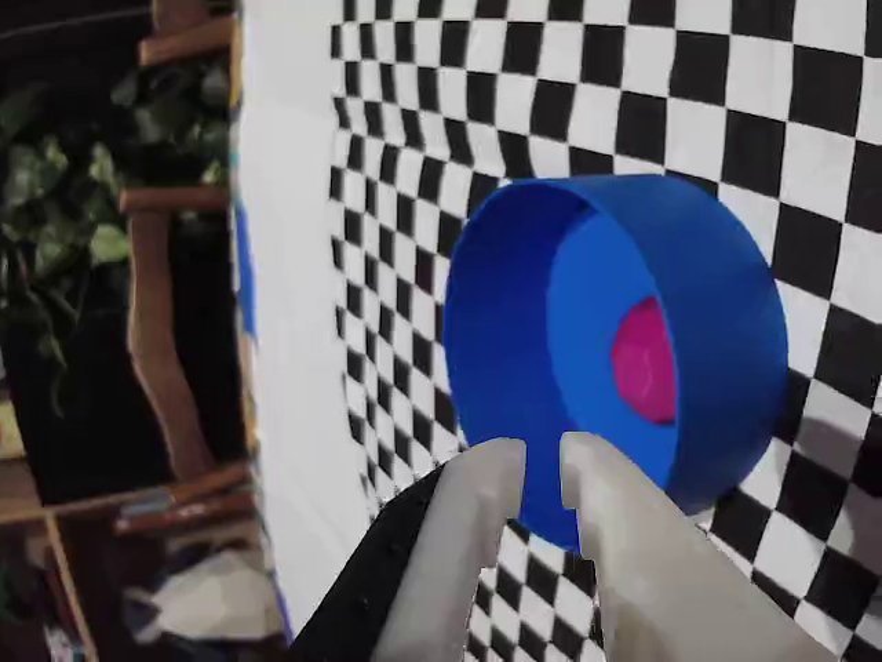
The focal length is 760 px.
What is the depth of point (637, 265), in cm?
22.0
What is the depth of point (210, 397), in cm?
86.7
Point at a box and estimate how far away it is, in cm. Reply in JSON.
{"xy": [717, 298], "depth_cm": 16.3}
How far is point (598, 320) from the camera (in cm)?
23.8
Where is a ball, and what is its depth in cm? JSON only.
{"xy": [644, 360], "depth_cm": 20.4}
